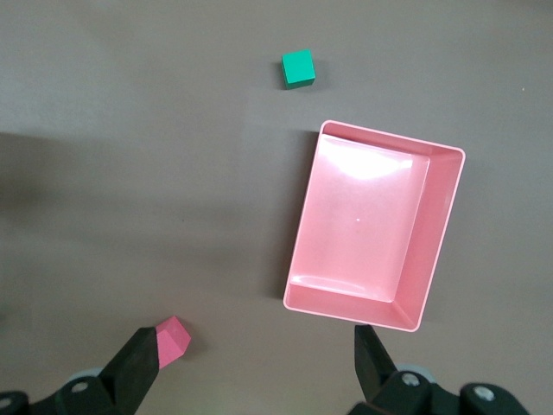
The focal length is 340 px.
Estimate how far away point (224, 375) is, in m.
0.692
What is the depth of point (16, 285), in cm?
66.1
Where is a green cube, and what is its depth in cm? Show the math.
Location: (298, 68)
Endpoints: (283, 72), (313, 66)
Span in pixels = √((313 − 283)² + (72 − 66)²) = 31 px
True span ≈ 5.1 cm
Distance = focal length × true span / span in pixels = 340 × 5.1 / 31 = 55.9 cm
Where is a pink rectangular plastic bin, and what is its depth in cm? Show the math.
Location: (378, 199)
Endpoints: (353, 320), (394, 135)
Span in pixels = √((394 − 353)² + (320 − 135)²) = 189 px
True span ≈ 32.4 cm
Distance = focal length × true span / span in pixels = 340 × 32.4 / 189 = 58.3 cm
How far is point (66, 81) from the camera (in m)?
0.611
